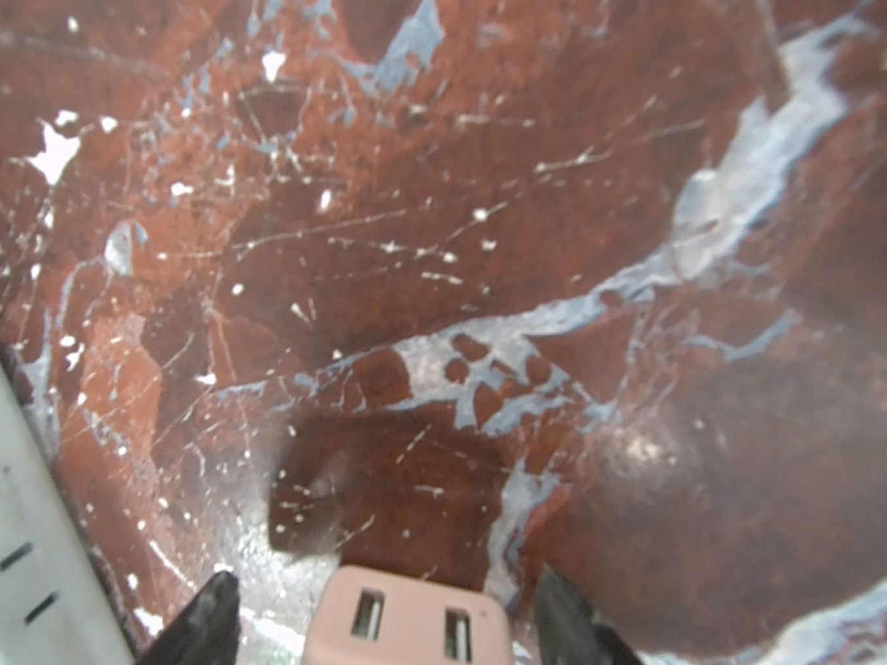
**Question:** Give the lateral move that would center the gripper on the pink two-port plug located at x=404, y=645. Report lengths in inches. Leave out the unit. Use signs: + is right.
**Answer:** 0.2

